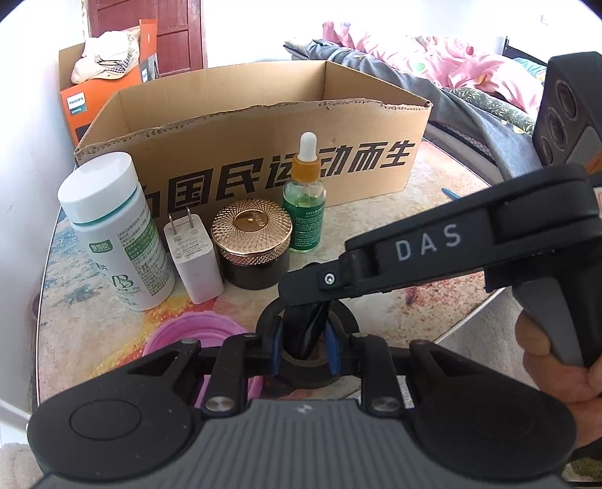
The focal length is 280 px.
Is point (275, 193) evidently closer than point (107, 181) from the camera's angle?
No

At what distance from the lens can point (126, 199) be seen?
132mm

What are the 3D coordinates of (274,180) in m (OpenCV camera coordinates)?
(-0.024, -0.063, 0.221)

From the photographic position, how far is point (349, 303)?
20.4 cm

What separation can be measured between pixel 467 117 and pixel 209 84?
1.458 feet

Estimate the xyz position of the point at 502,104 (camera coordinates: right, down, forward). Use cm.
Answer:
(39.7, -30.5, 39.2)

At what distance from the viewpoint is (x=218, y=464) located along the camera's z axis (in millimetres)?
41

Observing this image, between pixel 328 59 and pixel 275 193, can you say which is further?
pixel 328 59

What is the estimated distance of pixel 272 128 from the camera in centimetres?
18.4

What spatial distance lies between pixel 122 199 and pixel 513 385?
0.605 feet

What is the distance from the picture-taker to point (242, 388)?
0.07 metres

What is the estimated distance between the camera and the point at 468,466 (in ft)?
0.12

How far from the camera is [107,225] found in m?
0.12

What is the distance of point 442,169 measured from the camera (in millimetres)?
361

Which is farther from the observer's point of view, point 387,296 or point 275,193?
point 275,193

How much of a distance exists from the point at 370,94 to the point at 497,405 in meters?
0.34

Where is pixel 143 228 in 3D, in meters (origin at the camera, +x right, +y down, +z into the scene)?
(-0.097, -0.018, 0.150)

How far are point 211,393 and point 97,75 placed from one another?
1.37m

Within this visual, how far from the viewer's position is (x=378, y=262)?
0.09 metres

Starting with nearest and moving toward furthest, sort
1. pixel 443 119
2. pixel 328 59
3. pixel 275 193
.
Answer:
pixel 275 193
pixel 443 119
pixel 328 59

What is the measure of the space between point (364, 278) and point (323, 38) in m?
1.24

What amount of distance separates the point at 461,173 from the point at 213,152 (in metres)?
0.36

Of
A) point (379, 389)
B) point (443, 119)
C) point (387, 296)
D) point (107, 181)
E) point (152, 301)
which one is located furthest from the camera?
point (443, 119)
